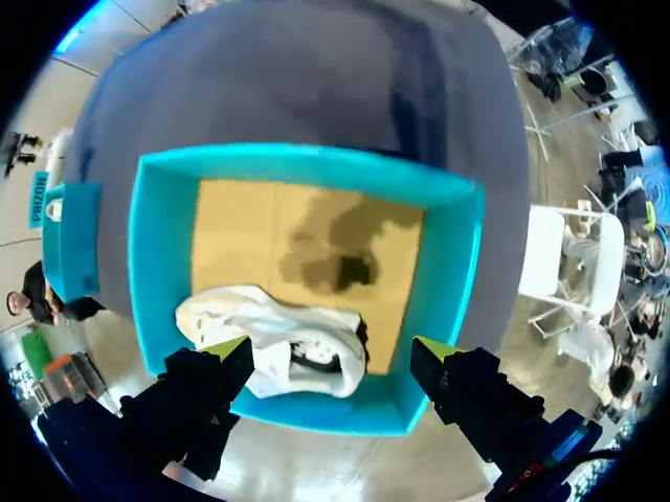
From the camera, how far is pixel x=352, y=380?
The depth is 21.5 cm.

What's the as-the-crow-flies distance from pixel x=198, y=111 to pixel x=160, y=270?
~30.1 cm

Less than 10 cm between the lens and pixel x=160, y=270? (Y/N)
N.

